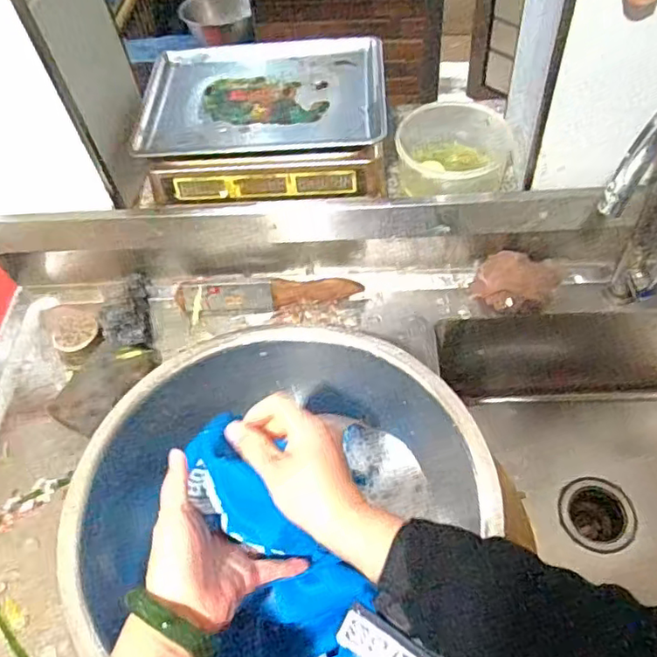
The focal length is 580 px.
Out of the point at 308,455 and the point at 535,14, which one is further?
the point at 535,14

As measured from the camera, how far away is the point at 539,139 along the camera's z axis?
0.730 metres

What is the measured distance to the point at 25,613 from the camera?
25.73 inches

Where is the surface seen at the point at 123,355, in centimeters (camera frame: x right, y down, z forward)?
(-26.9, 3.5, 78.0)

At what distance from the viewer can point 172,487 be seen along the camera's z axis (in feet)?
1.507

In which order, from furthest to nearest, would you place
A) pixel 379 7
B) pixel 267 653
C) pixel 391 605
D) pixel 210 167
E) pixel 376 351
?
pixel 379 7 → pixel 210 167 → pixel 376 351 → pixel 267 653 → pixel 391 605

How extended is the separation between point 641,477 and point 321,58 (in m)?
0.885

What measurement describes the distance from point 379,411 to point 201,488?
0.769 feet

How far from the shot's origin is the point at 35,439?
77.3cm

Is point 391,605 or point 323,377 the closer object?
point 391,605

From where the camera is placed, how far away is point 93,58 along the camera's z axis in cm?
75.3

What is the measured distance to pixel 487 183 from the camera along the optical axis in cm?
83.7

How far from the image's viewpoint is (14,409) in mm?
795

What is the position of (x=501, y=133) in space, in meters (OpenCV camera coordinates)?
(0.247, -0.279, 0.822)

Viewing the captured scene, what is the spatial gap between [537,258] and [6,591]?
0.778 meters

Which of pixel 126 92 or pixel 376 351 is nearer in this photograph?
pixel 376 351

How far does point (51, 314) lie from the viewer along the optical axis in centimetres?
87.1

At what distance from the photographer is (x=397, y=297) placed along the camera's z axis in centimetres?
86.4

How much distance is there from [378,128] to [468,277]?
24.6 cm

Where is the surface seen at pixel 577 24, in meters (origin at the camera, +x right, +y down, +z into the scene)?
(0.301, -0.366, 0.688)

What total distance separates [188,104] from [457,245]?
1.402ft

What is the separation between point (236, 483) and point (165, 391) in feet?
0.550

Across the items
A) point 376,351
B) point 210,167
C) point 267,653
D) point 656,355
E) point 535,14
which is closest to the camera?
point 267,653
